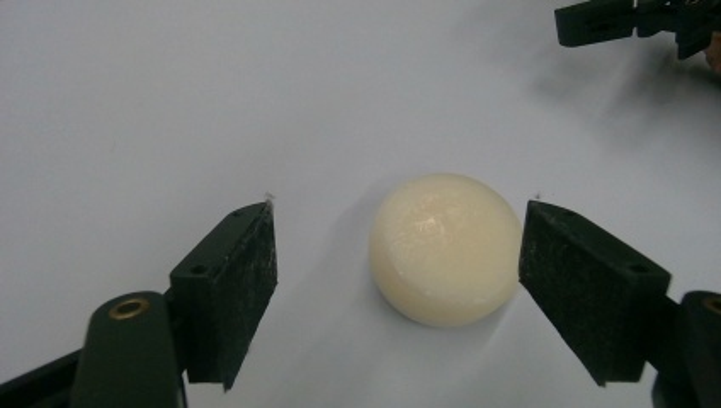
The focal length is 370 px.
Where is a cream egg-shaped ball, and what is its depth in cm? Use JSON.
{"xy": [446, 225], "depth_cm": 15.4}
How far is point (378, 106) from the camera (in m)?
0.238
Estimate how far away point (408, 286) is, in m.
0.145
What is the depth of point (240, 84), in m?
0.246
